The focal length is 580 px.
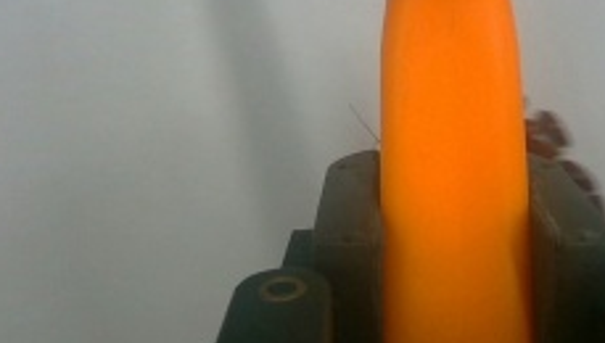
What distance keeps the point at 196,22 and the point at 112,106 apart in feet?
0.130

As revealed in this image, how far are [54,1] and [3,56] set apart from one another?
24 mm

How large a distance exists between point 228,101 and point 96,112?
0.041 metres

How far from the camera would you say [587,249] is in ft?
0.228

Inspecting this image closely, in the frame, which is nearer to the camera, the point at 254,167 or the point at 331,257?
the point at 331,257

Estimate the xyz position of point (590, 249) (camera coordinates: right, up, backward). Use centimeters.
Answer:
(3.7, -1.0, -7.0)

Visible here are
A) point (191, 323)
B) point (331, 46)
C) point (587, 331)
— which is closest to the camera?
point (587, 331)

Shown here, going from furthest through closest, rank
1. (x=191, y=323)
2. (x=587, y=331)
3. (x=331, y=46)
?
(x=331, y=46), (x=191, y=323), (x=587, y=331)

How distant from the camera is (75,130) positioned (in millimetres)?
196

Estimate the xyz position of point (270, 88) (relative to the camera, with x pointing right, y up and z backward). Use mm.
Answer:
(-10, 28, -198)

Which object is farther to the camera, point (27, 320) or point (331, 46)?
point (331, 46)

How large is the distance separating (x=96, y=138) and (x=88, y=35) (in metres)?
0.036

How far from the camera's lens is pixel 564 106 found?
193mm

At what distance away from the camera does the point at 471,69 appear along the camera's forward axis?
0.236 feet

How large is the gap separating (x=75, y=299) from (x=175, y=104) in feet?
0.221

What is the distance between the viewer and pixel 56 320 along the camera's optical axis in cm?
18.0

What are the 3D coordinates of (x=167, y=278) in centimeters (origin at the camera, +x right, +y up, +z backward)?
(-4.0, -3.3, -18.3)

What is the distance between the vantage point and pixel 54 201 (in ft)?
0.623

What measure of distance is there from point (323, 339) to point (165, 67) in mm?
154

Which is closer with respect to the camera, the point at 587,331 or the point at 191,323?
the point at 587,331

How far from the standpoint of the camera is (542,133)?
19.1cm

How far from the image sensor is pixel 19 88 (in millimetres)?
200

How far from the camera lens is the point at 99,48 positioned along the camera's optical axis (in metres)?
0.203
